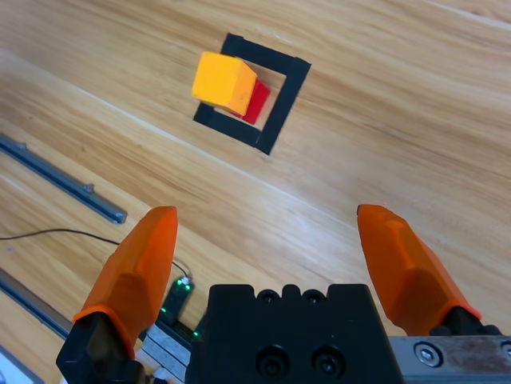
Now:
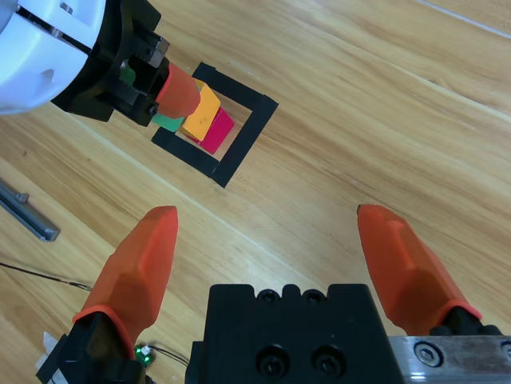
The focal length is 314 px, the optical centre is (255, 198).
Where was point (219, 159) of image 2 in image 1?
[260, 129]
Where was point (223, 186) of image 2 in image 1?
[268, 154]
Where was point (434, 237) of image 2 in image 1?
[482, 176]
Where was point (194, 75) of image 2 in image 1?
[224, 49]
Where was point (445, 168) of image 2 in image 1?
[491, 105]
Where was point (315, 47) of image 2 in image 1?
out of view
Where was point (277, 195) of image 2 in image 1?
[321, 155]
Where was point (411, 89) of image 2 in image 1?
[450, 25]
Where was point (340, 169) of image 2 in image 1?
[380, 121]
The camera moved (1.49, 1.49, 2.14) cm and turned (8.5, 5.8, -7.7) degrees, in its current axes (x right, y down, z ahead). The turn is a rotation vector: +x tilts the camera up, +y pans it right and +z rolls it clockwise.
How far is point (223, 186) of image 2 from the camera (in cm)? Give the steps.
Same point in image 1: (268, 154)
Lens distortion: small
With the camera's turn undone = (268, 154) rotated by (-8.5, -5.8, 7.7) degrees = (239, 201)
Shift in x = 239 - 223 = 16 px
Pixels from centre = 239 - 255 = -16 px
Depth = (focal length · move right - pixels from centre · move ahead) / shift = (314 · 1.49 - (-16) · 2.14) / 16 = (467.86 - (-34.24)) / 16 = 502.1 / 16 = 31.4 cm
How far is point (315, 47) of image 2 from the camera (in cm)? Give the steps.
Same point in image 1: out of view, so can't triangulate
Depth by eye ≈ 31.8 cm
